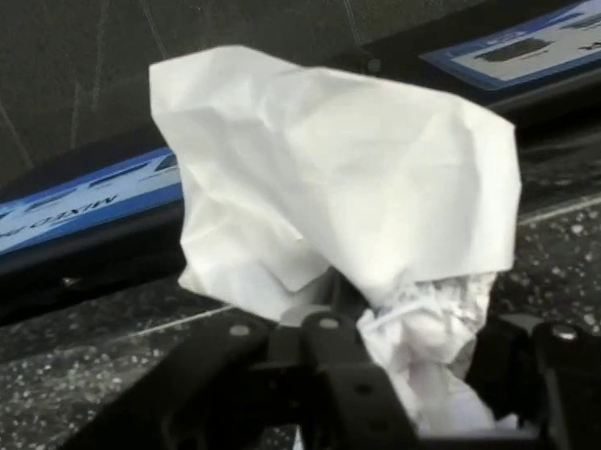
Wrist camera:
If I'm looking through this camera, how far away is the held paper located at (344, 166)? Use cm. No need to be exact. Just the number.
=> 14
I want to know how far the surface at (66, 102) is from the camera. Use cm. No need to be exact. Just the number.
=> 102
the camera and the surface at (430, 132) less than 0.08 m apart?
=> Nope
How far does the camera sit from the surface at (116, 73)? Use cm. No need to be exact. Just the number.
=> 100
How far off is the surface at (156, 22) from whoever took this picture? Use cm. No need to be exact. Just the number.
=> 97
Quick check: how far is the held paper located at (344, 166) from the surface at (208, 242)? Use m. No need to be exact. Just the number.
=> 0.04
